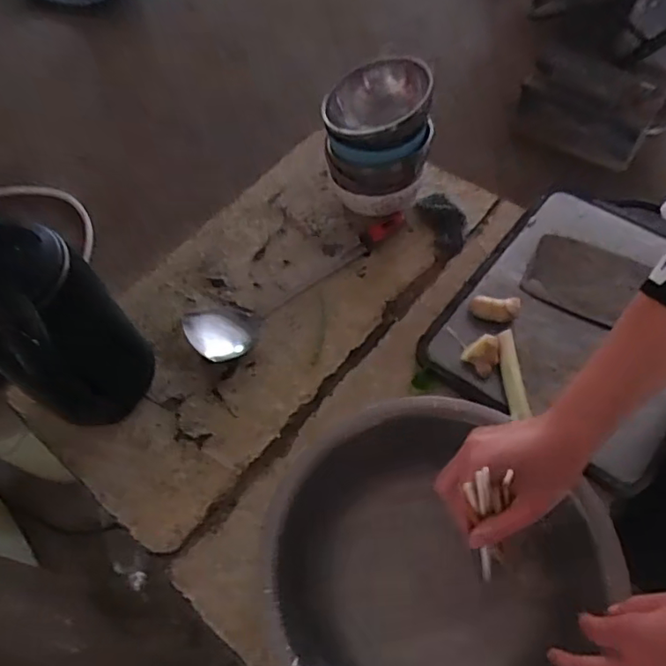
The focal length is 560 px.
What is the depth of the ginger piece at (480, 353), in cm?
68.8
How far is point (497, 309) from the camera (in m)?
0.71
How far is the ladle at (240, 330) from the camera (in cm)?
79.1
